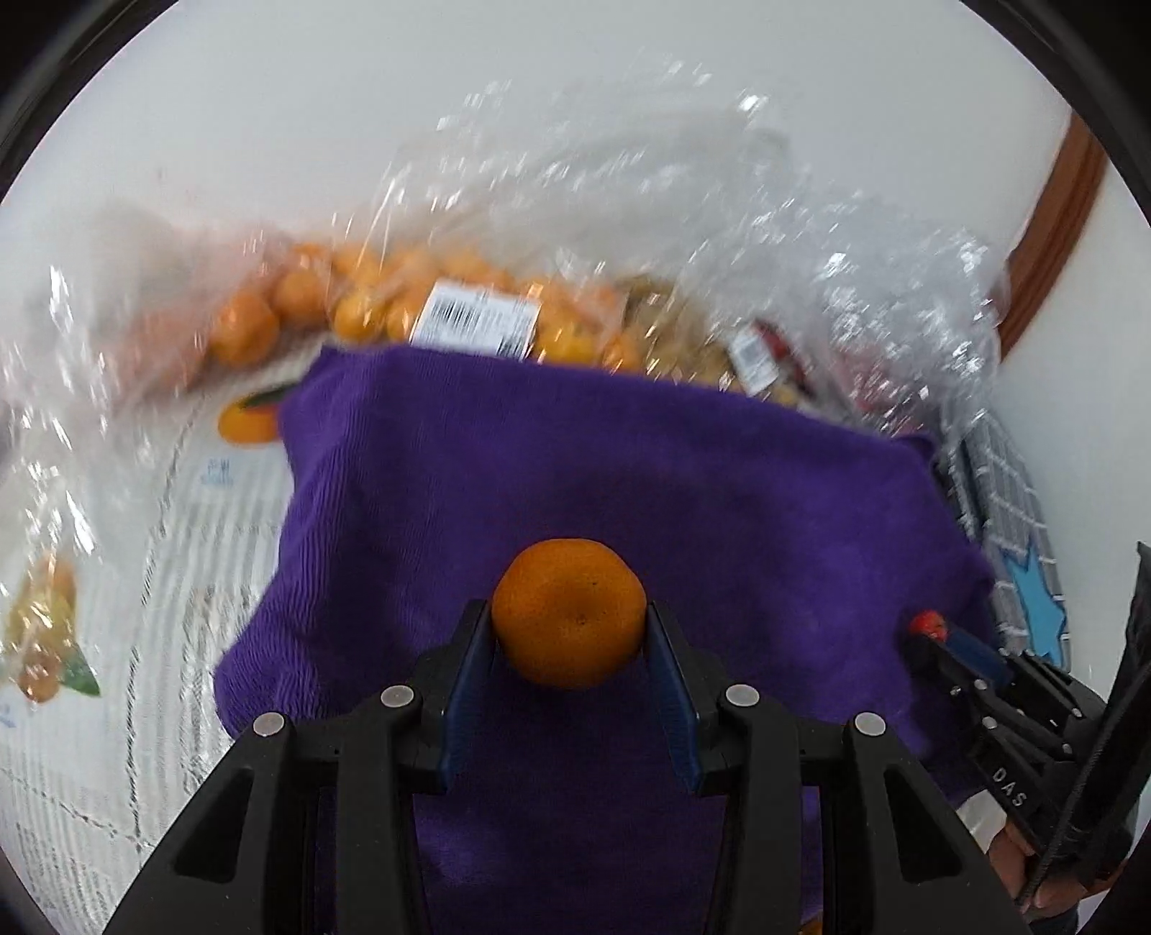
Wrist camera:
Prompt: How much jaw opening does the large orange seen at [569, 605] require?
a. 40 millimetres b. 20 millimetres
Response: a. 40 millimetres

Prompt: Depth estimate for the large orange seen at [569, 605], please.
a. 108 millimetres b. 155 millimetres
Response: a. 108 millimetres

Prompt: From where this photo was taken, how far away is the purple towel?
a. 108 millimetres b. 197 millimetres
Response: b. 197 millimetres

